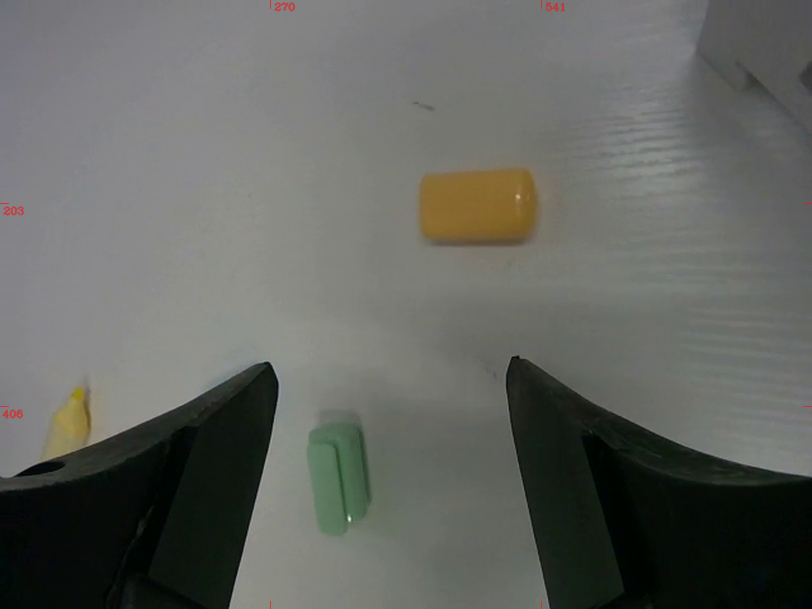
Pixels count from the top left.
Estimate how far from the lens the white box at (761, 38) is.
~0.119m.

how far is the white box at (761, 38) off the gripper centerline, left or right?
0.090m right.

